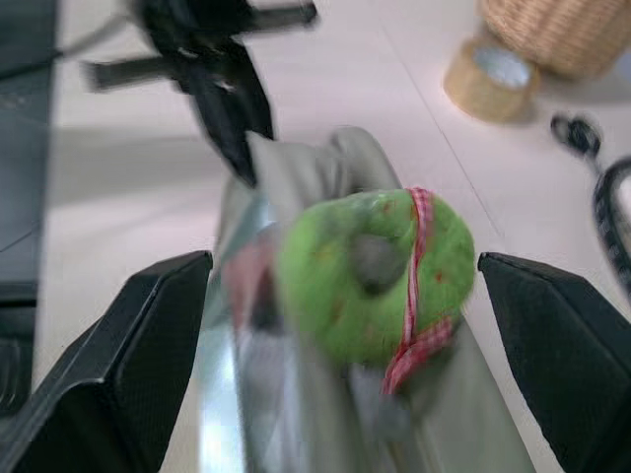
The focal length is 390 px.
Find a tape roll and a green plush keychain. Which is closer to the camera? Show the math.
Tape roll: pixel (491, 84), depth ≈ 42.9 cm
Green plush keychain: pixel (356, 319), depth ≈ 11.5 cm
Compare the depths: 11.5 < 42.9
Closer: green plush keychain
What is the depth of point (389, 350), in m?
0.118
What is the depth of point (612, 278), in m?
0.357
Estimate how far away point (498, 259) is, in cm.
9.6
